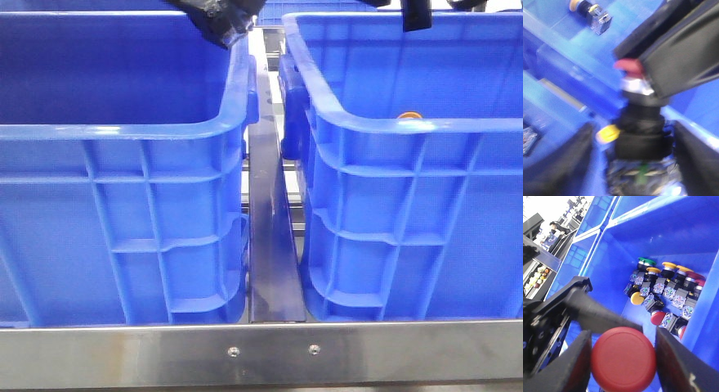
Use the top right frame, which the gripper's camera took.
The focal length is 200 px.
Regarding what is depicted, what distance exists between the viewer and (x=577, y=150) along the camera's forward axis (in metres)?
0.082

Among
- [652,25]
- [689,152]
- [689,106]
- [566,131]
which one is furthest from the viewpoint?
[689,106]

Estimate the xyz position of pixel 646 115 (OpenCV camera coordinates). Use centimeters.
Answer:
(1.4, 0.9, 11.0)

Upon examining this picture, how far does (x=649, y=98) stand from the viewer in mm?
109

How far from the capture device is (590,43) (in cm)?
38.5

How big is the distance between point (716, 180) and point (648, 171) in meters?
0.052

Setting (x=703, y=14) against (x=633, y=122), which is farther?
(x=633, y=122)

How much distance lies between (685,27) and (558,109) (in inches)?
4.73

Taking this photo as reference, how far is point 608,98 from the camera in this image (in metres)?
0.200

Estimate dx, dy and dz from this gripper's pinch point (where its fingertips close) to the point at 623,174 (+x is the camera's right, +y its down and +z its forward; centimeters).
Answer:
(-0.4, 1.2, -1.0)

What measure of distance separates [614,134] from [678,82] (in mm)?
44

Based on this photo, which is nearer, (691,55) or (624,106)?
(691,55)

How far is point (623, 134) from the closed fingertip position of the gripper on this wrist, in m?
0.013

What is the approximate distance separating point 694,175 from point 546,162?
5.4 centimetres

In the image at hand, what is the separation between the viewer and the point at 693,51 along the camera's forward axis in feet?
0.314

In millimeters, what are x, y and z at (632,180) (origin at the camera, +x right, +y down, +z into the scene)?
(6, 42, 106)

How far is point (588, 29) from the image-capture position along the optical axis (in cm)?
39.5

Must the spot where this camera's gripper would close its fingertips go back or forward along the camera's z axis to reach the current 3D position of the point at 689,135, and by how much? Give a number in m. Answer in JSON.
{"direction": "back", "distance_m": 0.025}

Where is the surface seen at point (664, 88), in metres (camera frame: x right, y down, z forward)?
(0.023, -0.005, 0.105)

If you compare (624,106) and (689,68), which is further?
(624,106)

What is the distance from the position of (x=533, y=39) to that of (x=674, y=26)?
163 millimetres

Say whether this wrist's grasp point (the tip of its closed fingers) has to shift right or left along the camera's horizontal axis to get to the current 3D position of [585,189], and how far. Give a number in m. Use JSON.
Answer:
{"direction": "left", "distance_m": 0.022}

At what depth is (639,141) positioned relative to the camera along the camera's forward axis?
107 millimetres

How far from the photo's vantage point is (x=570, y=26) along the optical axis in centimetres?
37.7

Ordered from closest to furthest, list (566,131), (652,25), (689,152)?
(689,152) → (652,25) → (566,131)

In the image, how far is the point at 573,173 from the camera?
0.246 feet

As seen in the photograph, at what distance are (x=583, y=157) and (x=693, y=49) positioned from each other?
2.80 inches
